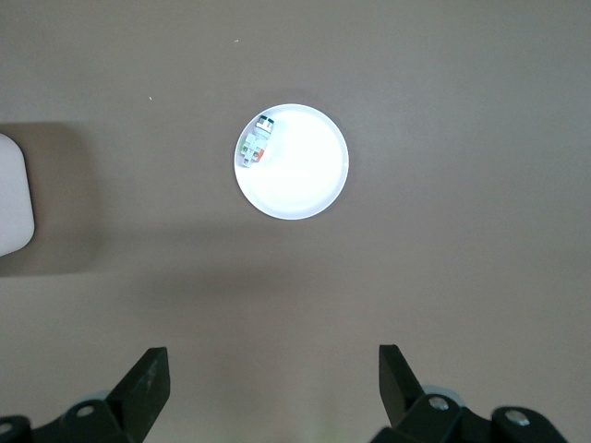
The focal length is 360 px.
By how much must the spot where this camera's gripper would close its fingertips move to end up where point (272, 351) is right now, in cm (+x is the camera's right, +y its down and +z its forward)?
(-3.4, 16.9, 47.4)

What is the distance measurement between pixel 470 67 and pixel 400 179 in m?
0.208

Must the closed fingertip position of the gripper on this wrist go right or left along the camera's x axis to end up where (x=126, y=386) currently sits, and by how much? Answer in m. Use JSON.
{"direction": "left", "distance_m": 0.046}

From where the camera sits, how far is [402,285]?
0.619 metres

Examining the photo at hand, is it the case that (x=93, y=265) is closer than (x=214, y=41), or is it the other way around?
(x=214, y=41)

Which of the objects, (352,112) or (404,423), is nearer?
(404,423)

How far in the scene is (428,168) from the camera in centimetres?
59.0

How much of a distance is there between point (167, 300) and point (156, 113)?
0.319 meters

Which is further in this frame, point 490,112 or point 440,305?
point 440,305

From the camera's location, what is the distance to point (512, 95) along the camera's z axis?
573mm

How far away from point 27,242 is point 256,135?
431 mm

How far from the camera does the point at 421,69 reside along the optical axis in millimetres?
569

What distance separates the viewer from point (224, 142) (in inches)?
23.12

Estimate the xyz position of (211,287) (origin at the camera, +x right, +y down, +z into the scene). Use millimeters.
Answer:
(-149, 112, 622)

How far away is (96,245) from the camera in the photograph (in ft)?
2.012

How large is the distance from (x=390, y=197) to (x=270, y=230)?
0.209 metres

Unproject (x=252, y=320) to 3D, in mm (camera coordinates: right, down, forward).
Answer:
(-80, 172, 630)

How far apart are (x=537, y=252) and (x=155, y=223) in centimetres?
65.6

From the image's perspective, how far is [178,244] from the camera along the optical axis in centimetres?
61.2

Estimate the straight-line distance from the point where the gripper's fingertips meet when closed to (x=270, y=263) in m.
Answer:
0.453

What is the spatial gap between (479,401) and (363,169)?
0.477 metres

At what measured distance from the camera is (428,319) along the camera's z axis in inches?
24.68

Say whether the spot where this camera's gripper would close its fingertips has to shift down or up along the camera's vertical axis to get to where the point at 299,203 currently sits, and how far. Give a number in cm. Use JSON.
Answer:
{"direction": "up", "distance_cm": 9.2}

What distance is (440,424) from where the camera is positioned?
9.5 centimetres

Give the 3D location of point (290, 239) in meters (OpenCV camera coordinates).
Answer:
(-0.012, 0.028, 0.609)
